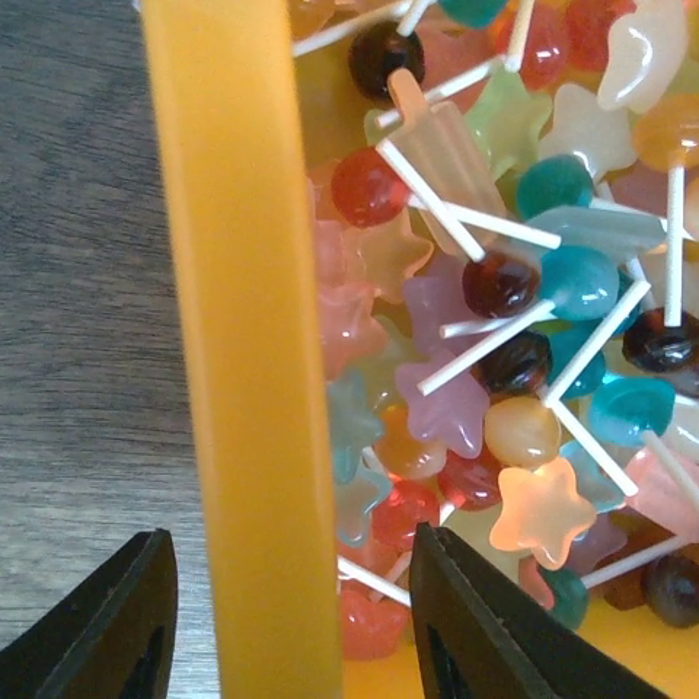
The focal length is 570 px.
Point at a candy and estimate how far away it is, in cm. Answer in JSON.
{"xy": [523, 430], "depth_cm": 11.0}
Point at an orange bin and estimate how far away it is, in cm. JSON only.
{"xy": [245, 112], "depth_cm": 3.8}
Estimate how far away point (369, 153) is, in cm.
10.3
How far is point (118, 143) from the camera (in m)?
0.112
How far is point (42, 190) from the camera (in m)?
0.112
